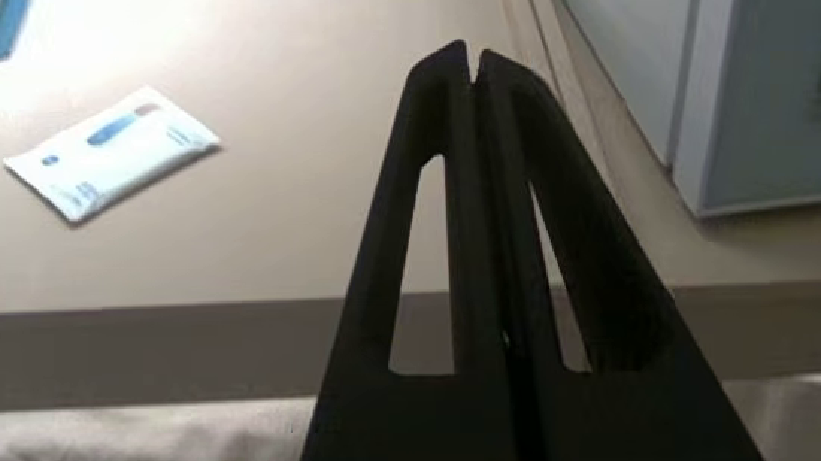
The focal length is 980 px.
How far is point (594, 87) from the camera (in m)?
0.746
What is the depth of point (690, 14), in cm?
58.1
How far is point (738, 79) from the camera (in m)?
0.549
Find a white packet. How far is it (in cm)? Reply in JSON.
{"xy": [126, 145], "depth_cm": 70.3}
